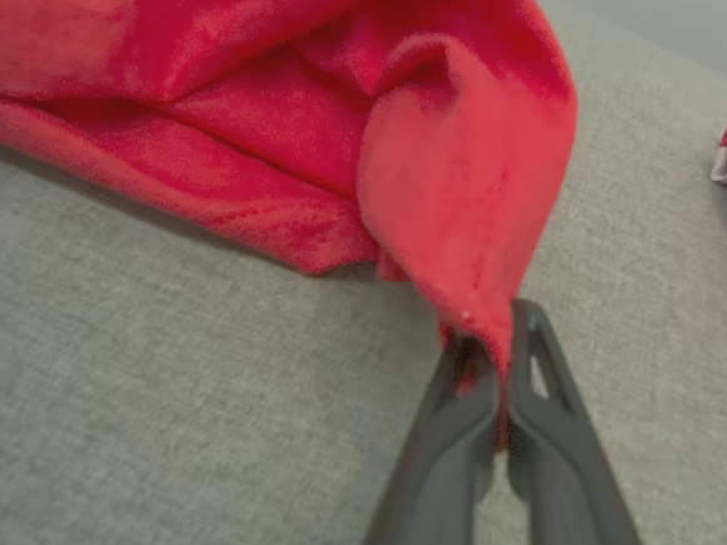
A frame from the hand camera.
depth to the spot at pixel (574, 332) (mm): 144
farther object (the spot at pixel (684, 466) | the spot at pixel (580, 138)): spot at pixel (580, 138)
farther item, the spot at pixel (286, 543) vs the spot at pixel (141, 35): spot at pixel (141, 35)
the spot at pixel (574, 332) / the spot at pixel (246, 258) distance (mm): 78
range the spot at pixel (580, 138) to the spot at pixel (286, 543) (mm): 155
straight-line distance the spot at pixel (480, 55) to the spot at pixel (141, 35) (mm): 73
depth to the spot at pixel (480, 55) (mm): 128
